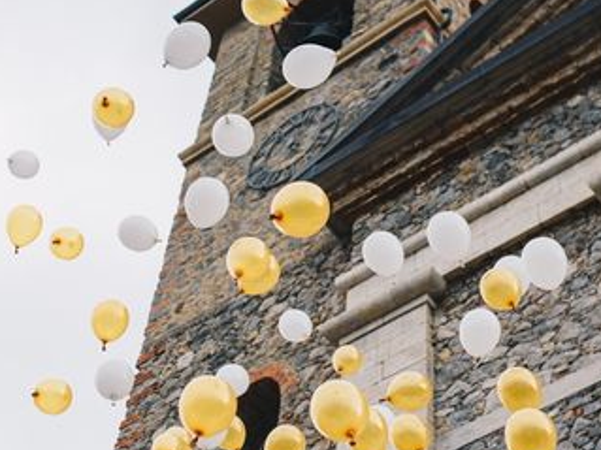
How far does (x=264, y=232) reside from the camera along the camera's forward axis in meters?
12.2

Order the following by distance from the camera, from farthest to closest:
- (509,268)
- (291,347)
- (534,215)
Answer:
(291,347)
(534,215)
(509,268)

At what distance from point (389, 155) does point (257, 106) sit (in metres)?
4.71

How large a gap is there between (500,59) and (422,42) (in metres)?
3.90

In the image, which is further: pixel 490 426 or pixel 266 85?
pixel 266 85

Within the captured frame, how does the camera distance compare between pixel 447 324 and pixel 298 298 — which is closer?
pixel 447 324

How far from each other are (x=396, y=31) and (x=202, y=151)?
296cm

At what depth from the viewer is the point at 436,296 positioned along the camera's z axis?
8.92 m

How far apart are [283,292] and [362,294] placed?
164 cm

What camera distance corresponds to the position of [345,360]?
7.86 metres

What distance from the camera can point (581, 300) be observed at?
7881 mm

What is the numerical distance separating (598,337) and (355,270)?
100 inches

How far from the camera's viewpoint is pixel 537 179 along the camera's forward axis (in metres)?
8.87

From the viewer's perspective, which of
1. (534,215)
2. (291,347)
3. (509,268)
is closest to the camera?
(509,268)

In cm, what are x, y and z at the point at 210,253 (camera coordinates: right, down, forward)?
(-94, 29, 1275)

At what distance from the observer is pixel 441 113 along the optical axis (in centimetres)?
991

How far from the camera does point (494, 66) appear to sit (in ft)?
31.5

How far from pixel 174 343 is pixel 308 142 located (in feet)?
9.22

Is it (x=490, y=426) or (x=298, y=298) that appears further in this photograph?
(x=298, y=298)

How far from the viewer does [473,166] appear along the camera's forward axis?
9.71 meters

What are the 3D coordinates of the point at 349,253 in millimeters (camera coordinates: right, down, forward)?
(421, 241, 10598)

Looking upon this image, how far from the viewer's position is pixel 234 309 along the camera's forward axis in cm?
1142

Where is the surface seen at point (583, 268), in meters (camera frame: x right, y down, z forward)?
(1.84, 0.28, 8.07)
